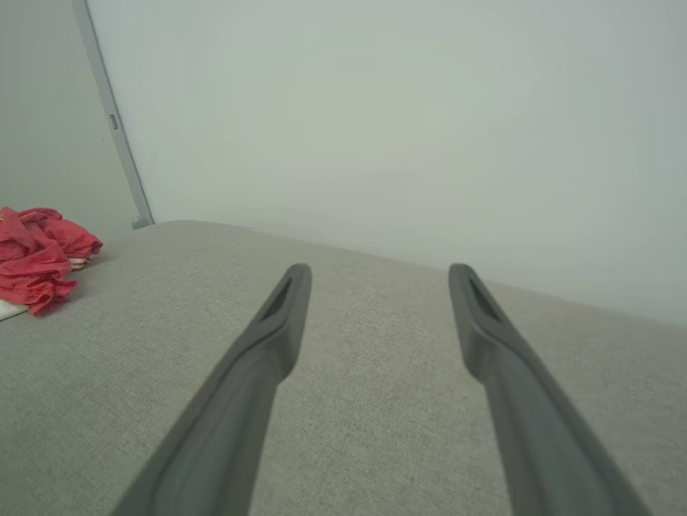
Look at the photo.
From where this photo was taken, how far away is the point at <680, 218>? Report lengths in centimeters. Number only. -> 40.9
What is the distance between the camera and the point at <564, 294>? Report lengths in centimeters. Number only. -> 52.7
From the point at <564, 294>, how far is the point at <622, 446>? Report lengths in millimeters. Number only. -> 356
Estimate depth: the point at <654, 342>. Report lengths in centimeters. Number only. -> 30.7
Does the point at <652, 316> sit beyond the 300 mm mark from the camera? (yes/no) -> yes
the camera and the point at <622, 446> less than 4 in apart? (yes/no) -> no
